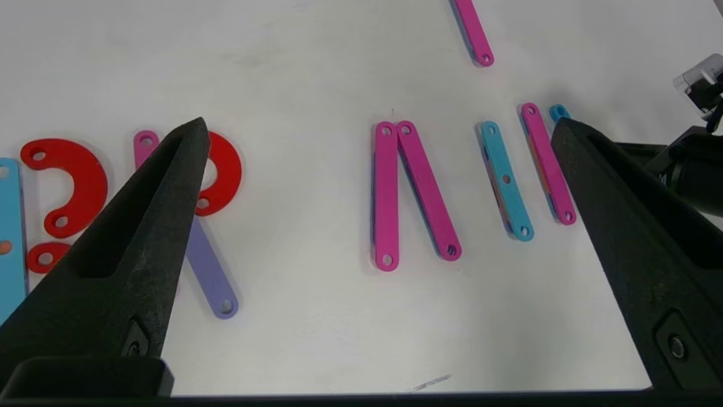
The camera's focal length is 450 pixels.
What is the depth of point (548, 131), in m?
0.47
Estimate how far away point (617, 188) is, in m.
0.09
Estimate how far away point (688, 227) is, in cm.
8.3
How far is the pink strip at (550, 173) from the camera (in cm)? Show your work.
Physical size ≈ 12.9 cm
Endpoints: (527, 103), (568, 225)
Size in the image = √((568 - 527)² + (225 - 103)²) = 129 px
Depth = focal length × physical size / size in the image = 450 × 12.9 / 129 = 45.0 cm
